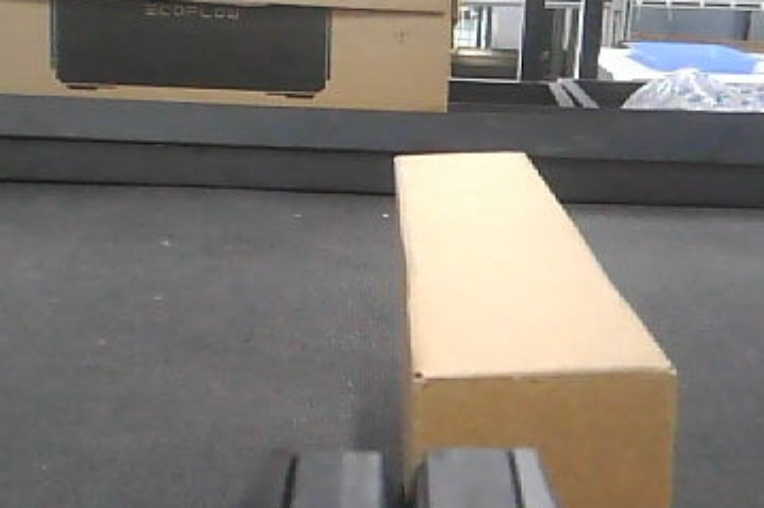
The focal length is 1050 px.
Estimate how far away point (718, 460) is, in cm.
50.5
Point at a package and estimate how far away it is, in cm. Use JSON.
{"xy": [524, 317], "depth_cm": 26.3}
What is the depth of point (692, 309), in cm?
70.3
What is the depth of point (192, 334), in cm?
63.0
